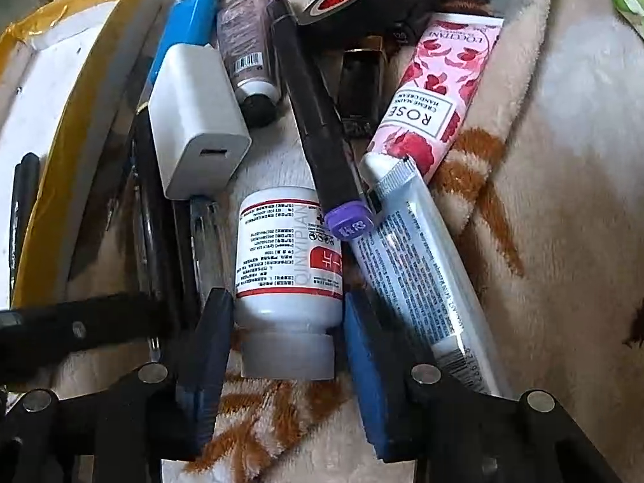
the white pill bottle at 289,270 longest visible dimension	59 millimeters
width (the white pill bottle at 289,270)	32 millimeters
